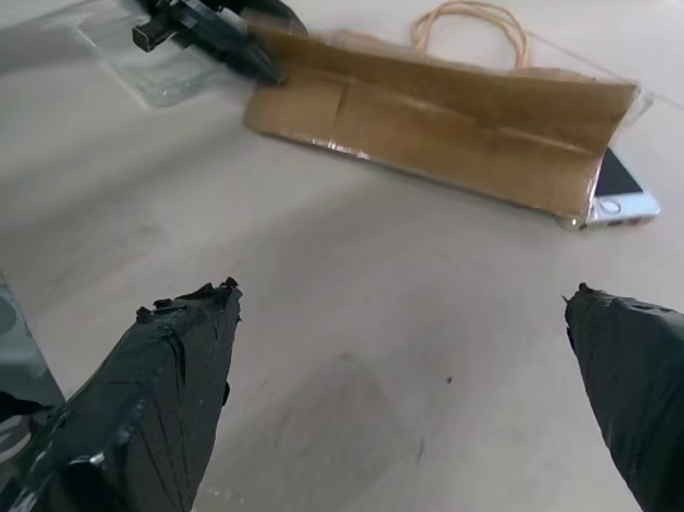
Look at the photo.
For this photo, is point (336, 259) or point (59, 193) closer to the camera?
Point (336, 259).
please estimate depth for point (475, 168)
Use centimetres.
25.8cm.
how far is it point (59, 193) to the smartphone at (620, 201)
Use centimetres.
29.2cm.
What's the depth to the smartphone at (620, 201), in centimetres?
24.5cm.
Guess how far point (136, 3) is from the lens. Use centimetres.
31.3cm.
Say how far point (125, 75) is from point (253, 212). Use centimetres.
16.9cm.
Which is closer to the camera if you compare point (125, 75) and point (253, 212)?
Point (253, 212).
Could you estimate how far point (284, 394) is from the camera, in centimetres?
18.9cm.
